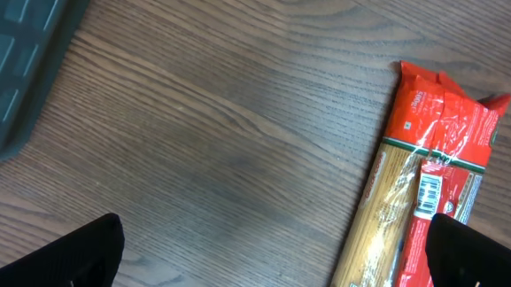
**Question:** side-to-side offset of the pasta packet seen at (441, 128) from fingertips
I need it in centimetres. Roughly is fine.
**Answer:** 13 to the right

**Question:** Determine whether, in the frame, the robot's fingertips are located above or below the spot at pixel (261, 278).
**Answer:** above

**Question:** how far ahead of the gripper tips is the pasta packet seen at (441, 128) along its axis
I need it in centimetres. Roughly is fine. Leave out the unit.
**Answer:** 12

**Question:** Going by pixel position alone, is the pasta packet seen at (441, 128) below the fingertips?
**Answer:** no

